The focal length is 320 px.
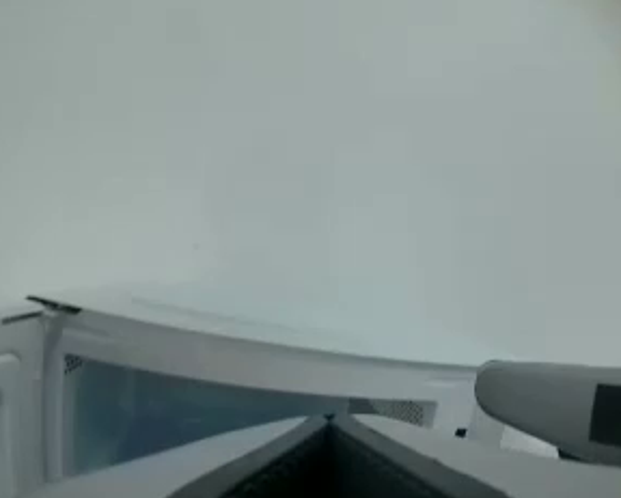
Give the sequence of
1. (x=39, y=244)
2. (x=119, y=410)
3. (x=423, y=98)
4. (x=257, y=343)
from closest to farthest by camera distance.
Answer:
(x=257, y=343), (x=119, y=410), (x=39, y=244), (x=423, y=98)

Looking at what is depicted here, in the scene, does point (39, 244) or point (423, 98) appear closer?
point (39, 244)

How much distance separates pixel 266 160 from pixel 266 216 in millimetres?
99

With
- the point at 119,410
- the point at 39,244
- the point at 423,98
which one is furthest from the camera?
the point at 423,98

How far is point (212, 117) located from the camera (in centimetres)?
54.7

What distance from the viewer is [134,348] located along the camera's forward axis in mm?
189

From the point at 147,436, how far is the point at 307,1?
83.2cm

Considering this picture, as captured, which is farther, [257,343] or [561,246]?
[561,246]

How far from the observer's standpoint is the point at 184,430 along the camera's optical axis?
1.380 ft

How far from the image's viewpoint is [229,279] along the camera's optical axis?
535 millimetres

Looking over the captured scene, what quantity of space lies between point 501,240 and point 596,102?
2.109ft

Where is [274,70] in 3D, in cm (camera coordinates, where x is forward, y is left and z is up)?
(57.2, 7.0, 33.6)

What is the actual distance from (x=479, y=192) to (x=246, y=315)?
52.9 cm

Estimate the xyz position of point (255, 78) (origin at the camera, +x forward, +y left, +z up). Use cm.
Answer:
(56.5, 10.4, 31.5)

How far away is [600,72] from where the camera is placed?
764 millimetres

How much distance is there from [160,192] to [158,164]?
1.94 inches

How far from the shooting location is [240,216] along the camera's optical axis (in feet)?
1.788

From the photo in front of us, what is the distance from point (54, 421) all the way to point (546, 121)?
103.4 centimetres

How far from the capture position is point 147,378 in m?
0.422

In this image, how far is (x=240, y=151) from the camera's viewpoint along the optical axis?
552mm

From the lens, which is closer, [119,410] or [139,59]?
[119,410]

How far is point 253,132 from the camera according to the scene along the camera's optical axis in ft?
1.831

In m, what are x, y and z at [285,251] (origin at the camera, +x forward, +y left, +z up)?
(0.554, 0.043, -0.004)
